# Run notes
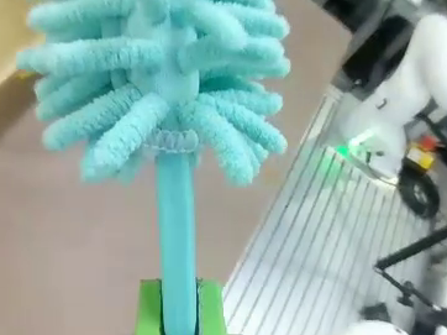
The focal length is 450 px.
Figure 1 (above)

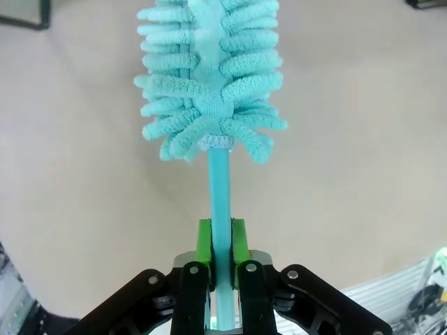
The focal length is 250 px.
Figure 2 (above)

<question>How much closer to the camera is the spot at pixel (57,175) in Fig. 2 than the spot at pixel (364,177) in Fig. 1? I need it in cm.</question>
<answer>90.7 centimetres</answer>
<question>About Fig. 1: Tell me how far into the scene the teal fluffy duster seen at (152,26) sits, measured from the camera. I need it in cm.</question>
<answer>10.5 centimetres</answer>
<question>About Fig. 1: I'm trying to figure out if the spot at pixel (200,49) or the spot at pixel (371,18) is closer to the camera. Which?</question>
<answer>the spot at pixel (200,49)</answer>
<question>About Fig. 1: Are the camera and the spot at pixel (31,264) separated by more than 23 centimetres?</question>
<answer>yes</answer>
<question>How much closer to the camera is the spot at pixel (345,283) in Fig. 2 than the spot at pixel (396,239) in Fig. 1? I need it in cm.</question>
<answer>76.8 centimetres</answer>
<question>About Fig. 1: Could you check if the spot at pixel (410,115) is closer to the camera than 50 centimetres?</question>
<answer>no</answer>
